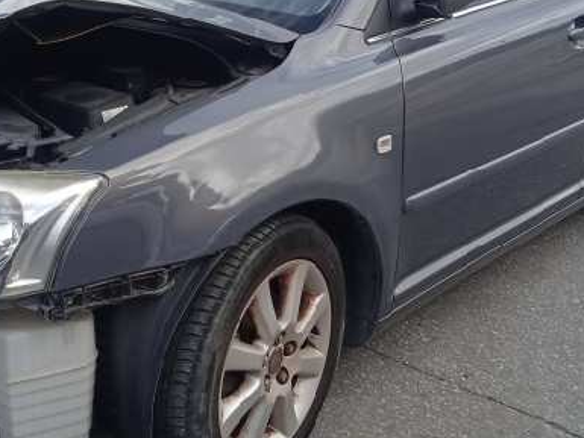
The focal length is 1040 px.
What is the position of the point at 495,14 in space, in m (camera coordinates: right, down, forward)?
(0.64, -0.65, 3.31)

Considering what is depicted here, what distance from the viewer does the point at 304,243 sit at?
263cm

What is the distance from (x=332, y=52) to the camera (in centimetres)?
276

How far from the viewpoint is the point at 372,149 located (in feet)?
9.14

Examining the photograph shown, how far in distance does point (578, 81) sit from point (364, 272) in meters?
1.26

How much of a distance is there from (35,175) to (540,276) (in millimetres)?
2514

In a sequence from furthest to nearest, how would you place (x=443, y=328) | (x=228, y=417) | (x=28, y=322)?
(x=443, y=328)
(x=228, y=417)
(x=28, y=322)

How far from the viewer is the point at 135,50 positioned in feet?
8.72

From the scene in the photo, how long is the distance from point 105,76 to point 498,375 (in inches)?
64.0

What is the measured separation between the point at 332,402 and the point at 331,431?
0.16 metres

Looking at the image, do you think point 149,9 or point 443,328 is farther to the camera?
point 443,328

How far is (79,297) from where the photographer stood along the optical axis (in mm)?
2194

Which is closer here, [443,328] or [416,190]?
[416,190]

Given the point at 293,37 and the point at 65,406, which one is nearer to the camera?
the point at 65,406

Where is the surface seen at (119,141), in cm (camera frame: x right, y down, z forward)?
(-39, -18, 234)

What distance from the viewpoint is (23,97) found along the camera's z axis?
258 cm

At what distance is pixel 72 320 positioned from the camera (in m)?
2.22

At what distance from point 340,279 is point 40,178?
0.95 meters

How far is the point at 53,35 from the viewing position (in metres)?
2.52

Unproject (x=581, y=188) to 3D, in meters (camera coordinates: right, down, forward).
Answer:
(1.08, -0.12, 4.00)

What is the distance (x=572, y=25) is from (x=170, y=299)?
6.44 feet

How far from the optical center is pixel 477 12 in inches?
128

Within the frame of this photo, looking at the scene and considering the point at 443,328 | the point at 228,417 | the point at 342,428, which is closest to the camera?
the point at 228,417
